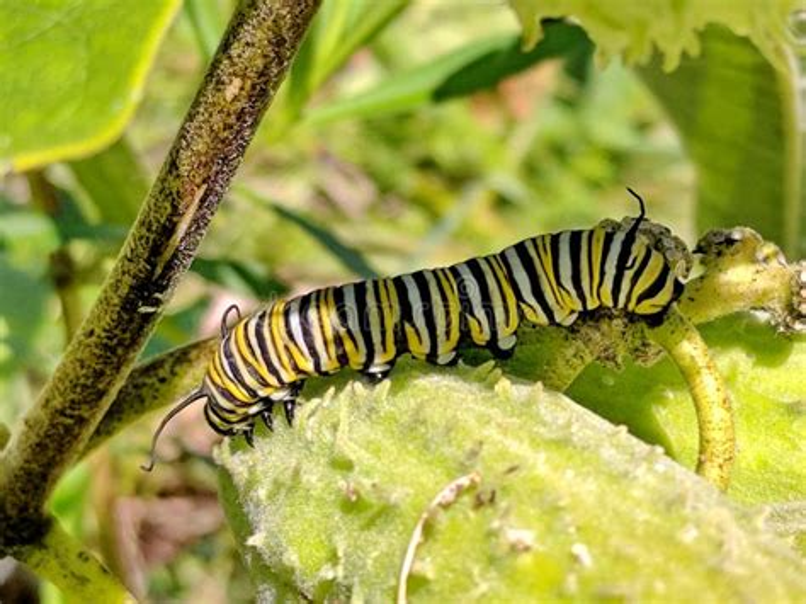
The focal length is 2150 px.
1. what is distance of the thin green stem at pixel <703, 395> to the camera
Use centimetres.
18.3 centimeters
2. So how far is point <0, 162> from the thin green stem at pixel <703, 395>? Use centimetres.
6.5 centimeters
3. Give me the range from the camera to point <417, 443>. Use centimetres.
17.8 centimeters
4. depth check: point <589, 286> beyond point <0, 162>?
Yes
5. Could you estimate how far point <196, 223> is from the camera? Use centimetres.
17.7 centimeters
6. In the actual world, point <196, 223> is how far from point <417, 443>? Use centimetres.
2.6 centimeters
